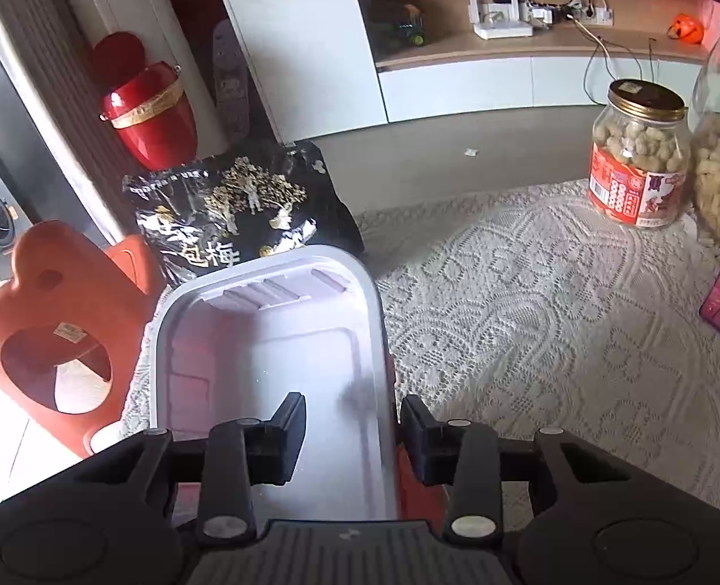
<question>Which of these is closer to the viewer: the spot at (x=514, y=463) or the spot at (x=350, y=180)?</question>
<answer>spot at (x=514, y=463)</answer>
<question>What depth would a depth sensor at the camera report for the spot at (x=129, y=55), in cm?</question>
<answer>110.6</answer>
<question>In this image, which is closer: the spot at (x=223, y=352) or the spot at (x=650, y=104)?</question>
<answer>spot at (x=223, y=352)</answer>
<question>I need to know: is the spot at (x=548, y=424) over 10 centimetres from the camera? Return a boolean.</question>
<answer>True</answer>
